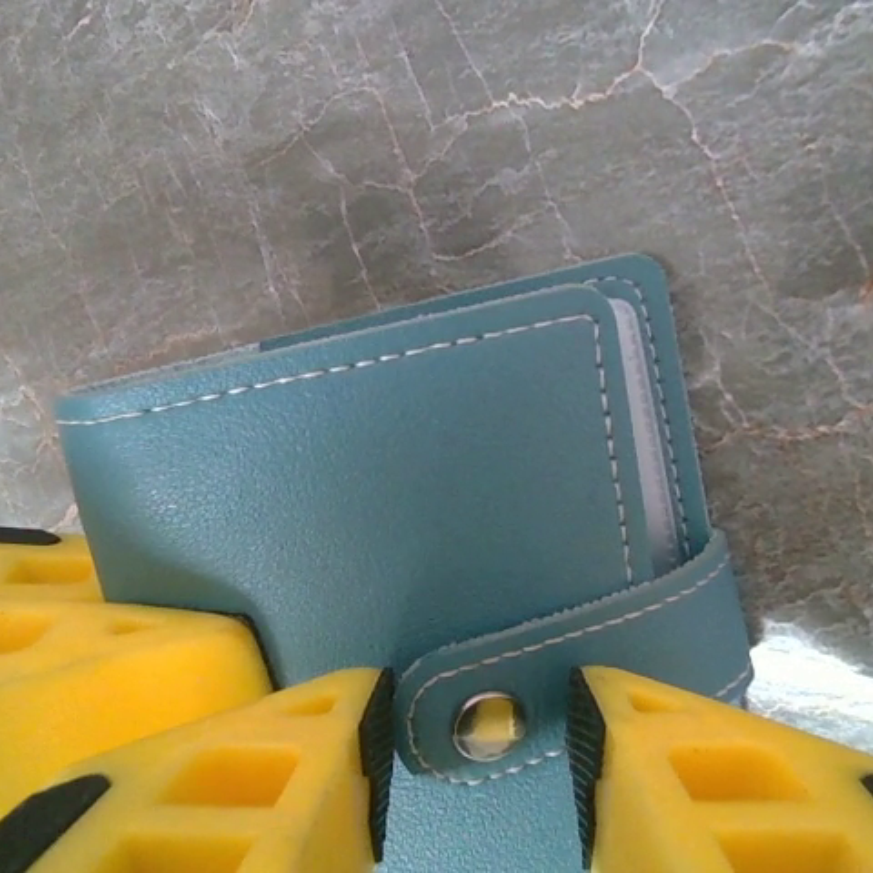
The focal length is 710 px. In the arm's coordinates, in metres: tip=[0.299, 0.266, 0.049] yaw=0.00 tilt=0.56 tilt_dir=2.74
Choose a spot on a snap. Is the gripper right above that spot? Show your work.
Snap: pixel (490, 724)
Spot straight below the gripper: (483, 698)
Gap right in the image ≈ 0.003 m
Gap up in the image ≈ -0.001 m
Image right, in the arm's axes = (cos(yaw), sin(yaw)) = (cos(0.00), sin(0.00)) = (1.000, 0.000)
Image up, in the arm's axes = (-sin(yaw), cos(yaw)) = (0.000, 1.000)
Move = gap right × image right + gap up × image up = 0.003 × (1.000, 0.000) + (-0.001) × (0.000, 1.000) = (0.003, -0.001) m
Goal = tip + move = (0.299, 0.266) + (0.003, -0.001) = (0.302, 0.265) m
Distance to move = √(0.003² + (-0.001)²) = 0.003 m
Lined up (within 0.02 m)? 0.003 < 0.02, so yes
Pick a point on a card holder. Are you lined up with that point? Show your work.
Card holder: pixel (364, 490)
Spot straight below the gripper: (483, 698)
Gap right in the image ≈ -0.014 m
Gap up in the image ≈ 0.028 m
Image right, in the arm's axes = (cos(yaw), sin(yaw)) = (cos(0.00), sin(0.00)) = (1.000, 0.000)
Image up, in the arm's axes = (-sin(yaw), cos(yaw)) = (0.000, 1.000)
Move = gap right × image right + gap up × image up = -0.014 × (1.000, 0.000) + 0.028 × (0.000, 1.000) = (-0.014, 0.028) m
Goal = tip + move = (0.299, 0.266) + (-0.014, 0.028) = (0.285, 0.294) m
Distance to move = √((-0.014)² + 0.028²) = 0.031 m
Lined up (within 0.02 m)? 0.031 ≥ 0.02, so no
